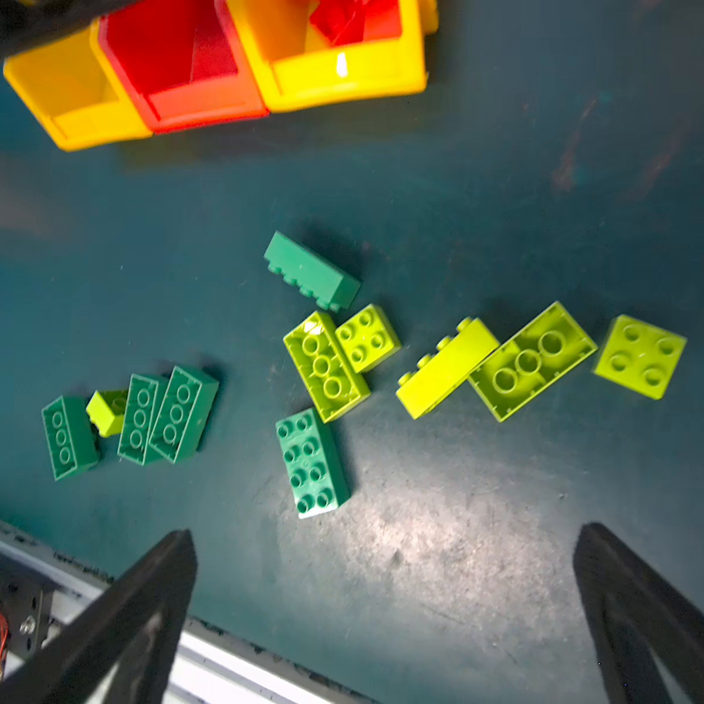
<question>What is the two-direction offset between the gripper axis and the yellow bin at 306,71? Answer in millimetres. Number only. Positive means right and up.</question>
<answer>(-48, 120)</answer>
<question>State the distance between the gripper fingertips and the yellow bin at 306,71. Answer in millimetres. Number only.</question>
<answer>283</answer>
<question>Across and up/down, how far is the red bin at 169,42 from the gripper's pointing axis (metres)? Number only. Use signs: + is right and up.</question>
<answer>(-0.173, 0.148)</answer>
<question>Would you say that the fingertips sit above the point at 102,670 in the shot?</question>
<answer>yes</answer>
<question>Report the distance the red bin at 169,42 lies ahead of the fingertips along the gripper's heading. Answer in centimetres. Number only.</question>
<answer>33.4</answer>
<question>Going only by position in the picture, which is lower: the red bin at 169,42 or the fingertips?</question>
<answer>the fingertips</answer>
